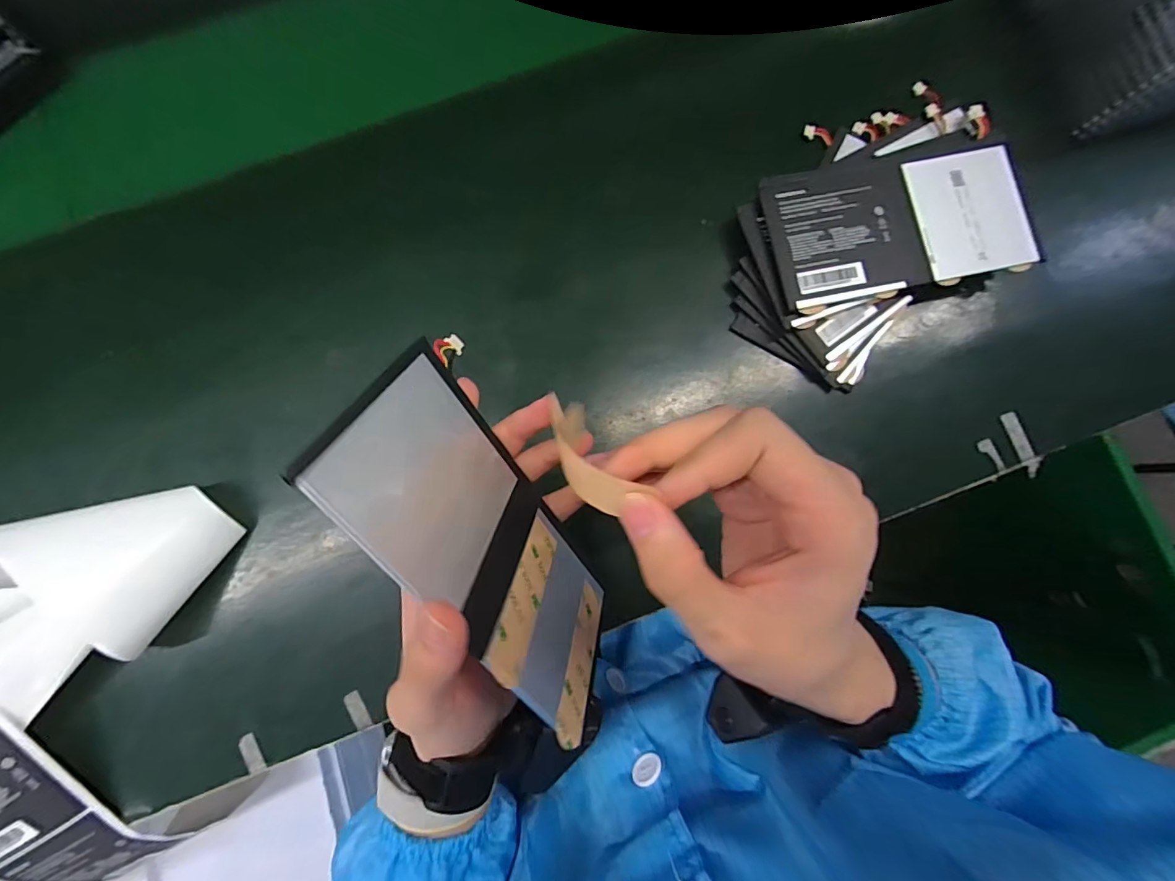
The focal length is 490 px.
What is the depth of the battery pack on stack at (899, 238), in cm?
31.9
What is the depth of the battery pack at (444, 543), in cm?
21.3
